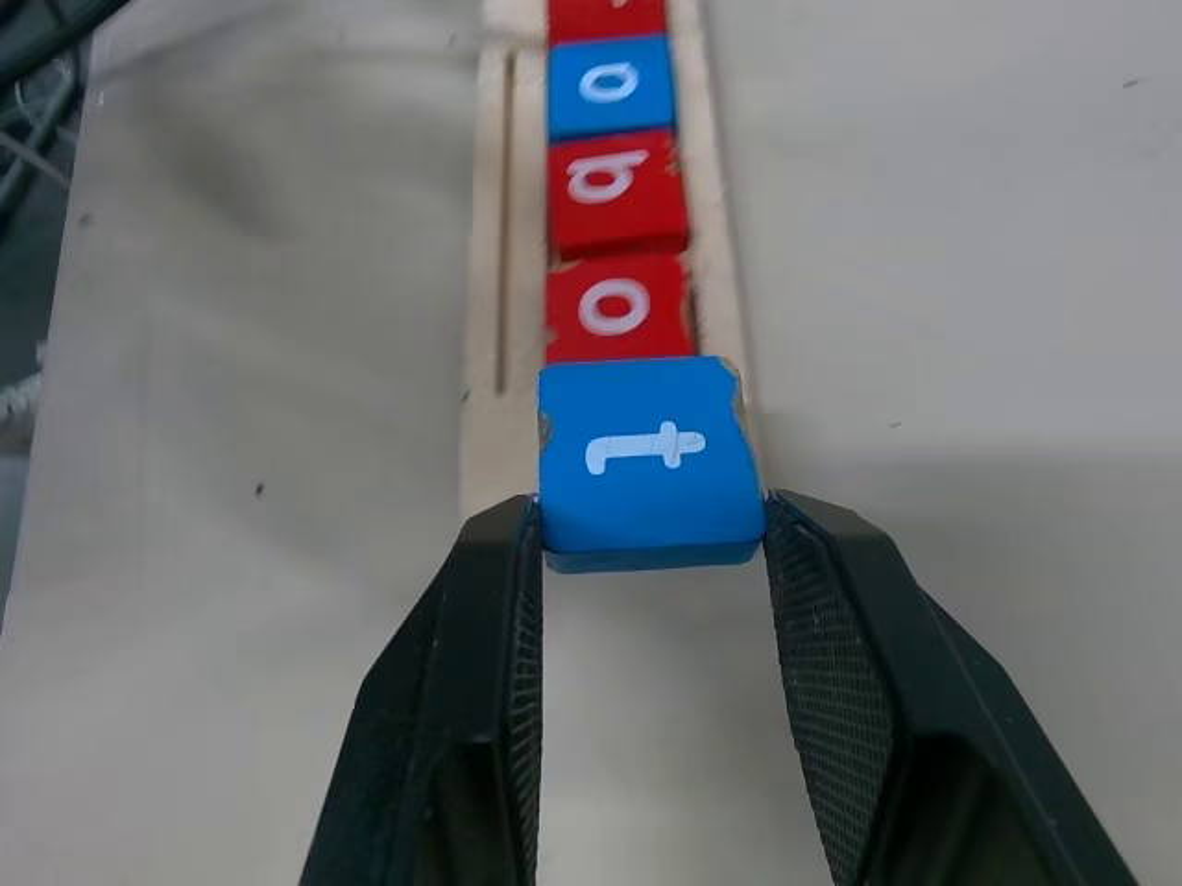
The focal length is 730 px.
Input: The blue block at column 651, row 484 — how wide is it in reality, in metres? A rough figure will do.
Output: about 0.03 m
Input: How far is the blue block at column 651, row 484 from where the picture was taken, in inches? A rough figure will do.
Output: about 4 in
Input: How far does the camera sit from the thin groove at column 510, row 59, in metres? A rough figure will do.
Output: about 0.21 m
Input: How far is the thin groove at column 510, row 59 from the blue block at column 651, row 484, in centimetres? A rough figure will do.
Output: about 16 cm
